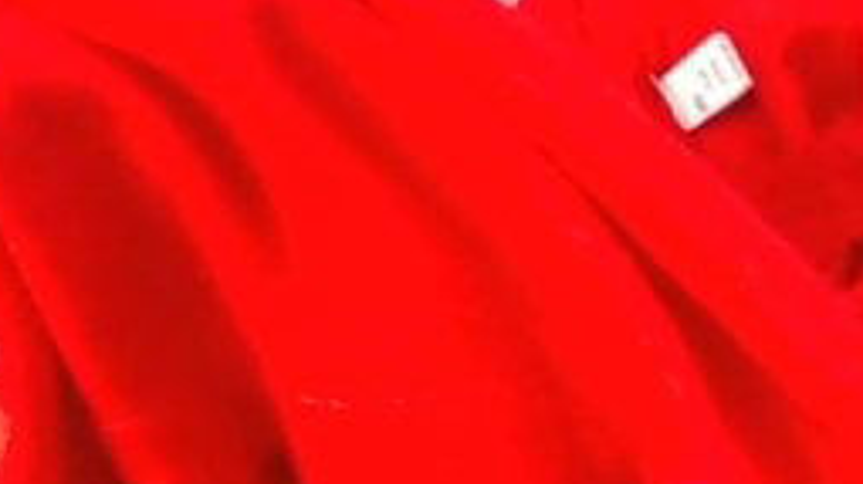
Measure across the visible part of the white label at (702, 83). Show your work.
True size ≈ 2.9 cm
Edges: (670, 106), (739, 57)
Size in the image = √((739 − 670)² + (106 − 57)²) = 85 px
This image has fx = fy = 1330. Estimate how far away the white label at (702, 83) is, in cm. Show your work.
Depth = focal length × true size / size in the image = 1330 × 2.9 / 85 = 45.4 cm
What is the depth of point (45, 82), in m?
0.10
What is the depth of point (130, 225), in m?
0.10
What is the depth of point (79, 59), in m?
0.10
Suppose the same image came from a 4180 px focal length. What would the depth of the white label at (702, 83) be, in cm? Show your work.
Depth = focal length × true size / size in the image = 4180 × 2.9 / 85 = 142.6 cm
